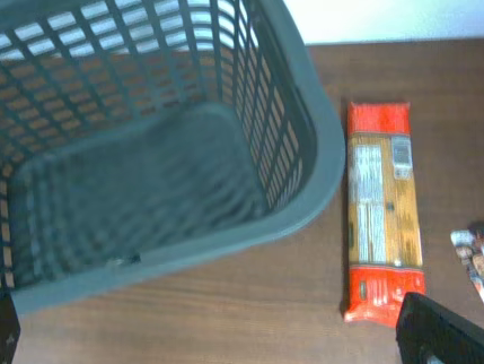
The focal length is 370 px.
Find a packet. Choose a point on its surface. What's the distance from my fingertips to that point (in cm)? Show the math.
Where the fingertips would meet: at (210, 312), depth ≈ 9.5 cm
Packet: at (386, 252), depth ≈ 45.6 cm
Ahead = object depth − fingertip depth = 45.6 − 9.5 = 36.1 cm
Right of the fingertips ≈ 21.9 cm
Down from the fingertips ≈ 5.9 cm
Total distance = √(ahead² + right² + down²) = √(36.1² + 21.9² + 5.9²) = 42.6 cm
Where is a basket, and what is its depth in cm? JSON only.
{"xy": [99, 144], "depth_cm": 56.1}
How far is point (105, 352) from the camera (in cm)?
48.7
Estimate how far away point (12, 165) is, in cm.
54.7
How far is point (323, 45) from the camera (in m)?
0.605
